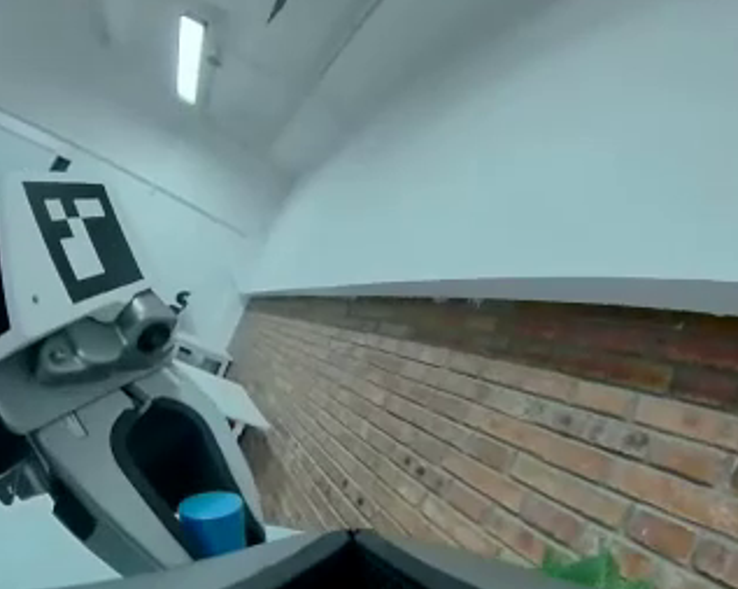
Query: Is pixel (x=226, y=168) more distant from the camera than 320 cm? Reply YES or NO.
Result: YES
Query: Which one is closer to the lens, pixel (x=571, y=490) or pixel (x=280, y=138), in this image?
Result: pixel (x=571, y=490)
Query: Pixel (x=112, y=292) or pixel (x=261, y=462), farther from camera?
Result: pixel (x=261, y=462)
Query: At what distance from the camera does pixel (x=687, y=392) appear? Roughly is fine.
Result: 44 cm
